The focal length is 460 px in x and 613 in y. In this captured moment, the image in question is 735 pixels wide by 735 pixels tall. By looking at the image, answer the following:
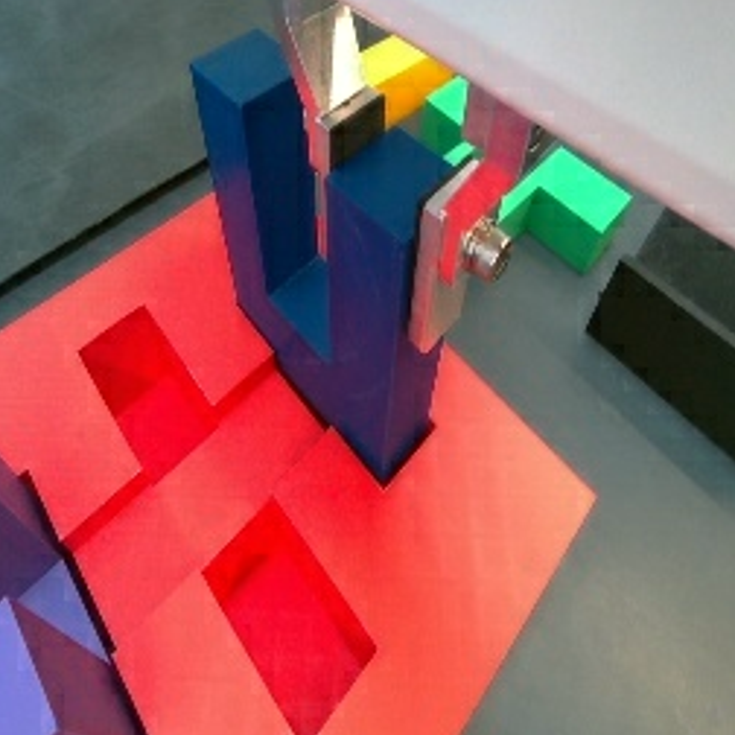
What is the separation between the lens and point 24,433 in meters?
0.189

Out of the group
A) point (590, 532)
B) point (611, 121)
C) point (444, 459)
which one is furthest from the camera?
point (590, 532)

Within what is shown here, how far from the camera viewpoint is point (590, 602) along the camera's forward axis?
224 mm

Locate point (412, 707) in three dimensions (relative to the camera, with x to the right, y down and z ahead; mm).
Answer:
(15, 85, 152)

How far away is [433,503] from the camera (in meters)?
0.186

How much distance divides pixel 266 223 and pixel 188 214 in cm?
9.6

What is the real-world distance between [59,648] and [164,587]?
0.168 ft

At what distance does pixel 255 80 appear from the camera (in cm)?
15.7

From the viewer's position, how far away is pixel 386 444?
0.180 m

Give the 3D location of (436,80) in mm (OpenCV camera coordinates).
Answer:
(63, -197, 417)

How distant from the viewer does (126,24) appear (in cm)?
32.0

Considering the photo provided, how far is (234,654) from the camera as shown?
0.156 meters

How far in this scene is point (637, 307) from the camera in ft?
0.890

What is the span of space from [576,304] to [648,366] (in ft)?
0.184

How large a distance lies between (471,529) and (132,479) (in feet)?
0.451

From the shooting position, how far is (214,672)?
0.153 m

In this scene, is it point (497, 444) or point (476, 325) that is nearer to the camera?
point (497, 444)

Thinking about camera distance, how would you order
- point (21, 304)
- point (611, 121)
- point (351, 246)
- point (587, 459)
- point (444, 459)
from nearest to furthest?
point (611, 121), point (351, 246), point (444, 459), point (587, 459), point (21, 304)

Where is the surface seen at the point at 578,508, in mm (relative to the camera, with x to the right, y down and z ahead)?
(87, 44, 188)

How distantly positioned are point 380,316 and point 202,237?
0.146 meters

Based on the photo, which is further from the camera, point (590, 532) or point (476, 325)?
point (476, 325)

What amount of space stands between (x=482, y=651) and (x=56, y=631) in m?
0.135
